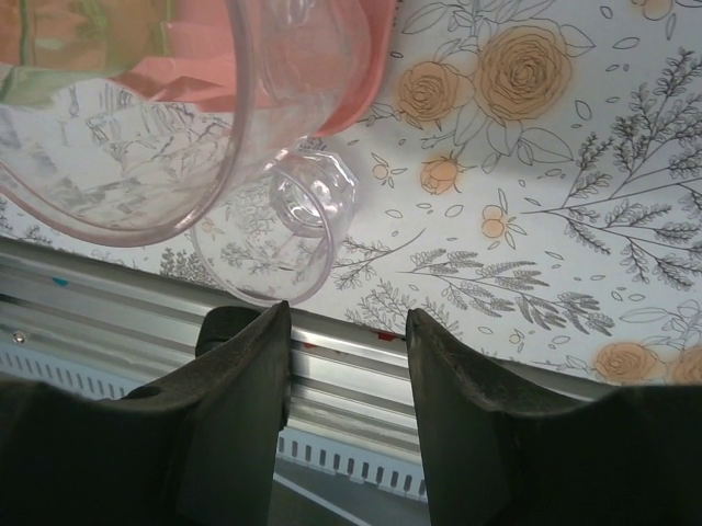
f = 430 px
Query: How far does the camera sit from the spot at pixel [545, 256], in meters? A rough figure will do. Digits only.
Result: 0.22
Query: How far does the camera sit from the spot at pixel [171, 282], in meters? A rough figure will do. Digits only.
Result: 0.30
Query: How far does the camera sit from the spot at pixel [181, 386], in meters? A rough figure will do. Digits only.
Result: 0.08
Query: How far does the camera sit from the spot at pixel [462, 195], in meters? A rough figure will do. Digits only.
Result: 0.22
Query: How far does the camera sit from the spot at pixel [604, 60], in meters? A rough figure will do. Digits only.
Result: 0.18
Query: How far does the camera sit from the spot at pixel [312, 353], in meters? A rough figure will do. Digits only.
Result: 0.29
